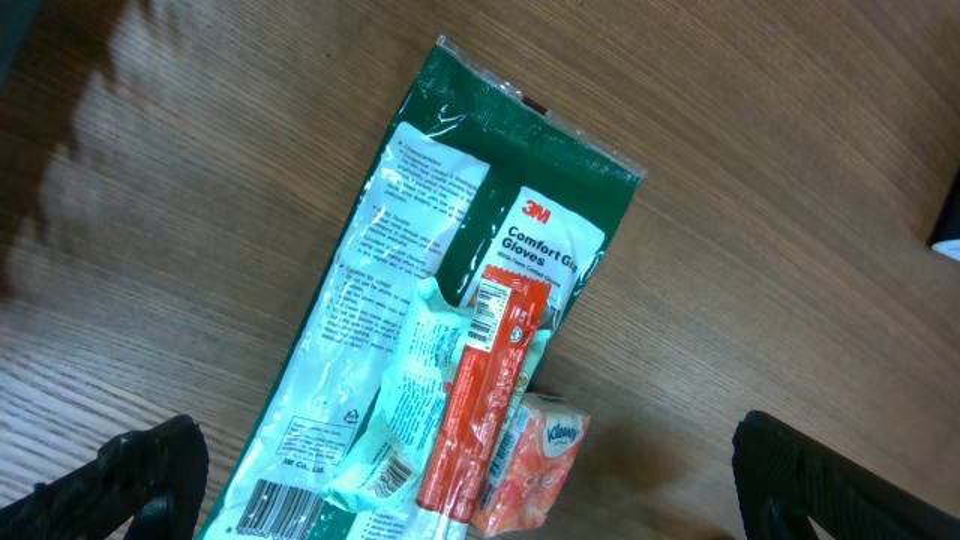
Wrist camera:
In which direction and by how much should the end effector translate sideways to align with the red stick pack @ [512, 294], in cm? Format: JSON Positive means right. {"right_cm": 1.5}
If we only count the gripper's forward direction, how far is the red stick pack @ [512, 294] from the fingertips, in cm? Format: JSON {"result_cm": 13.1}
